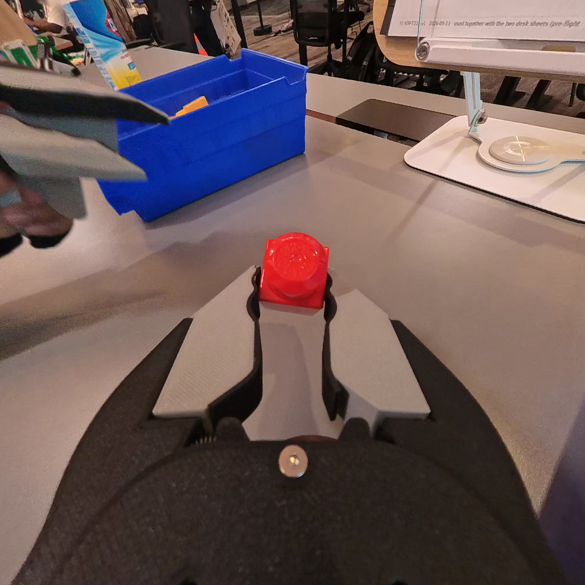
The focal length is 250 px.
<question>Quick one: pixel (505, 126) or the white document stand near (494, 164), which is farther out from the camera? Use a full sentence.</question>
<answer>Of the white document stand near (494, 164) and pixel (505, 126), the camera is farther from pixel (505, 126).</answer>
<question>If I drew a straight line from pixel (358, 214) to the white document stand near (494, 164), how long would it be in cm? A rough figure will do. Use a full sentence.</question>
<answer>Taking depth into account, pixel (358, 214) and the white document stand near (494, 164) are 17cm apart.</answer>
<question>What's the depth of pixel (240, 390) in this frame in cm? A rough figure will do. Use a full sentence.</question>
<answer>The range from the camera to pixel (240, 390) is 7cm.</answer>
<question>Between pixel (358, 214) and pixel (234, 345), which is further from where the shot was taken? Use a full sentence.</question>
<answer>From the camera's viewpoint, the farther of pixel (234, 345) and pixel (358, 214) is pixel (358, 214).</answer>
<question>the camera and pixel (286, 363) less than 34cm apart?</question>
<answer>Yep.</answer>
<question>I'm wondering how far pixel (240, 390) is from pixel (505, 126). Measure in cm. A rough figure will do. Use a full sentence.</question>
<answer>A string stretched from pixel (505, 126) to pixel (240, 390) would measure 49cm.</answer>
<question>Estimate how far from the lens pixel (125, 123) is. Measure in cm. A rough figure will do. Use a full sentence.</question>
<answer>The range from the camera to pixel (125, 123) is 38cm.</answer>
